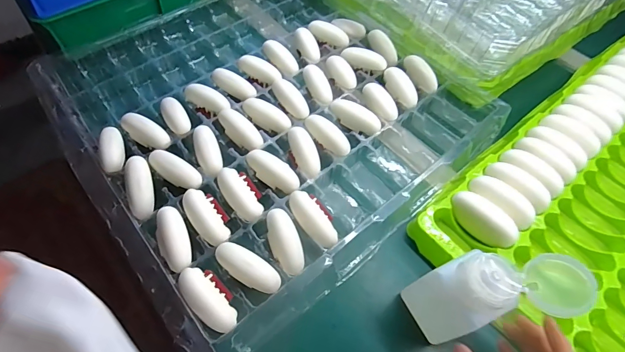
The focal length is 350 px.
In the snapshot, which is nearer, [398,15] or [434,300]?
[434,300]

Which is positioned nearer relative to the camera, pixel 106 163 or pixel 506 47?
pixel 106 163

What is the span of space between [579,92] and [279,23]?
438mm

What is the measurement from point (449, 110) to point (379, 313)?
276mm

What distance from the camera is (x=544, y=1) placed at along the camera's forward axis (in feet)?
1.50

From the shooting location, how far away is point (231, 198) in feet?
1.19

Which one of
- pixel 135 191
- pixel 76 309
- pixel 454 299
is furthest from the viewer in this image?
pixel 135 191

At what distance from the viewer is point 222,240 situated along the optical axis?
339 millimetres

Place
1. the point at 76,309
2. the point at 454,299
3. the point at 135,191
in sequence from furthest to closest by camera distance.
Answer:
1. the point at 135,191
2. the point at 454,299
3. the point at 76,309

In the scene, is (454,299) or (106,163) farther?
(106,163)

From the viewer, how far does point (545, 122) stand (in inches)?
18.64

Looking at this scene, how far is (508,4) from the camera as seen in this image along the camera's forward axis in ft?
1.44

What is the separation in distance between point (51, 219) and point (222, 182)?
3.547 feet

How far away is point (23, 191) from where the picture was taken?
3.446ft

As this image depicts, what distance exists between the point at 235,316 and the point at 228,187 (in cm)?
12.9

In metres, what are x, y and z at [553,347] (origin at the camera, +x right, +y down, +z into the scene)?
(0.173, 0.125, 0.276)

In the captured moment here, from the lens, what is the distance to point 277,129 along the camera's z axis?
1.414 feet

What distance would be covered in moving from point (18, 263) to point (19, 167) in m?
1.50

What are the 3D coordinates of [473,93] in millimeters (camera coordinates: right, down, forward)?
(213, -111, 491)

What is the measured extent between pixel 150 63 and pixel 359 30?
1.011ft

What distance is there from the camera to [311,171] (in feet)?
1.30

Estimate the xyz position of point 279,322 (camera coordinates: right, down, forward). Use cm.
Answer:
(-3.2, 13.5, 32.3)

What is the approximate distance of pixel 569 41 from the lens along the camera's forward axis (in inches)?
22.94
